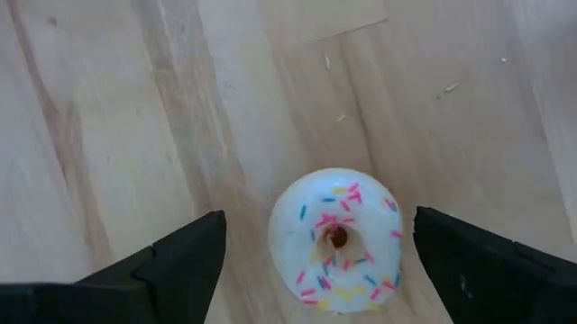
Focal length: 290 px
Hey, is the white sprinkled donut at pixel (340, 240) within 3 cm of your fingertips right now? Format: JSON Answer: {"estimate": true}
